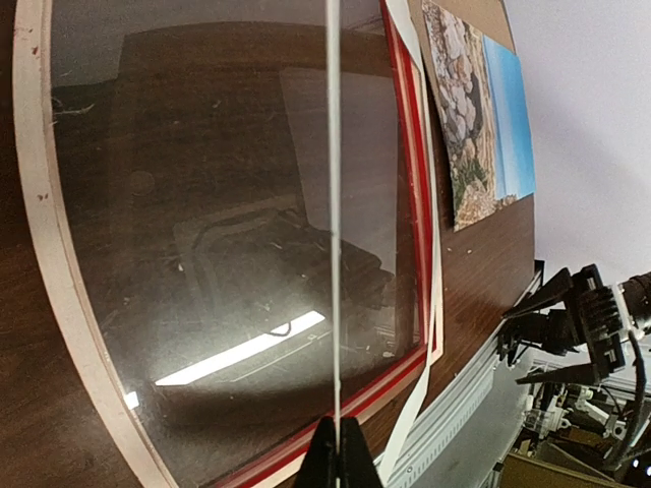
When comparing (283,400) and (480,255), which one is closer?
(283,400)

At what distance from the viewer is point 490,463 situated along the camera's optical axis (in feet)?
2.375

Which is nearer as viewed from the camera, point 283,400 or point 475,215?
point 283,400

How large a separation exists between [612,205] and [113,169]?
86.4 cm

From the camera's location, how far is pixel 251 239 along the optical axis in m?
0.224

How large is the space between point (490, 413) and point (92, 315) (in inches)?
28.59

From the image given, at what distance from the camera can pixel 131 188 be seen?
0.167 metres

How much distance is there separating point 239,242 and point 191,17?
15.5cm

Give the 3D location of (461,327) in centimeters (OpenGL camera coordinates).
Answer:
(18.1, -10.4, -45.7)

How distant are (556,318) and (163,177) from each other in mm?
665

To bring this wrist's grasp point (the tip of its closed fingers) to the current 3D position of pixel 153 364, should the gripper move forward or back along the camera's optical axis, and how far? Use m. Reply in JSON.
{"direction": "forward", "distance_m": 0.089}

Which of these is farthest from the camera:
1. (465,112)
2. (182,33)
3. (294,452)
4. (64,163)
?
(465,112)

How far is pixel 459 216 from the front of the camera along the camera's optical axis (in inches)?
15.98

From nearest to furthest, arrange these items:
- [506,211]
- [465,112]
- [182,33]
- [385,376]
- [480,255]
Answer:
[182,33] < [385,376] < [465,112] < [480,255] < [506,211]

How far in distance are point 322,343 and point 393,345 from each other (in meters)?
0.100

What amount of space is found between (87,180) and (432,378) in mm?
427

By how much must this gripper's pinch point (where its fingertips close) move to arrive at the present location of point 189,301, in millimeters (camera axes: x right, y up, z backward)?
(-90, 24, -105)

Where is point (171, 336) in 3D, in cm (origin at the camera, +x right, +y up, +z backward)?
(-10.0, -5.0, -19.0)

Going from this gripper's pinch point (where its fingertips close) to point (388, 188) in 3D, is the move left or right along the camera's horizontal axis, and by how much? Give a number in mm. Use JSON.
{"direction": "right", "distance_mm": 49}

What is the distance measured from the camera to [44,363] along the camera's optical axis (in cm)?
13.7

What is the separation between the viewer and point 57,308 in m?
0.130

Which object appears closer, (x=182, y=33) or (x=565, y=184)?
(x=182, y=33)

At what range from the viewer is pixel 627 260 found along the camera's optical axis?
0.594 m

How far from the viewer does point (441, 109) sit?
0.365m

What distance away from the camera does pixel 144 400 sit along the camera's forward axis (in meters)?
0.178

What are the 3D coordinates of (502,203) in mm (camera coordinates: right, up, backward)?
(278, 84, -514)

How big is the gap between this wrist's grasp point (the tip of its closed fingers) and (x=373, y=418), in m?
0.280
